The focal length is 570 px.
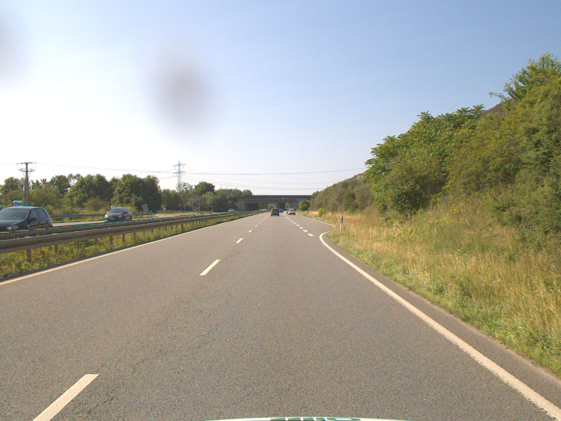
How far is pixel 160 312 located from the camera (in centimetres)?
834

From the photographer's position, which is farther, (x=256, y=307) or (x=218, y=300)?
(x=218, y=300)

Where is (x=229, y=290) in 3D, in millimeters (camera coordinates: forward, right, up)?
(10657, -956, -1428)

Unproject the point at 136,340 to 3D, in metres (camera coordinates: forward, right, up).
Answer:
(6.60, -1.67, -1.44)

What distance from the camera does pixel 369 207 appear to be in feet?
204

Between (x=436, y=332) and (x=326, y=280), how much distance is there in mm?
5176

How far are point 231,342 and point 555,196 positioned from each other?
9813 mm

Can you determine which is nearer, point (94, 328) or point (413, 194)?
point (94, 328)

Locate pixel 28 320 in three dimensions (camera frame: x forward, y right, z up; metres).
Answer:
(7.75, -3.44, -1.42)

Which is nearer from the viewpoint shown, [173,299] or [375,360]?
[375,360]

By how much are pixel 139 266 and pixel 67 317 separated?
274 inches

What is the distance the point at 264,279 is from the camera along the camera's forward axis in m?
12.4

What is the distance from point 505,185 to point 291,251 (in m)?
7.85

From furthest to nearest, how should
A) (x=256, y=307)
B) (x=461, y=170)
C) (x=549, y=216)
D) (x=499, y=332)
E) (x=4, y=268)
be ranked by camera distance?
(x=461, y=170)
(x=4, y=268)
(x=549, y=216)
(x=256, y=307)
(x=499, y=332)

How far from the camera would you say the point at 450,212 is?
23.2m

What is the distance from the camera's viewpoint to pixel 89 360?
5.78 m

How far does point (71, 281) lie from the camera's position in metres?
11.8

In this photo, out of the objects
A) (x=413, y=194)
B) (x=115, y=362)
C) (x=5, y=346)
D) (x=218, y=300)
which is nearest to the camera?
(x=115, y=362)

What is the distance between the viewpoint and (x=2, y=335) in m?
6.89

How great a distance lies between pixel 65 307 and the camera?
8.67m

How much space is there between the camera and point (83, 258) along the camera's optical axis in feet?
56.6

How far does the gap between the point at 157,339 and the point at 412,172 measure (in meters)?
27.2

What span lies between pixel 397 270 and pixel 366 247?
518cm
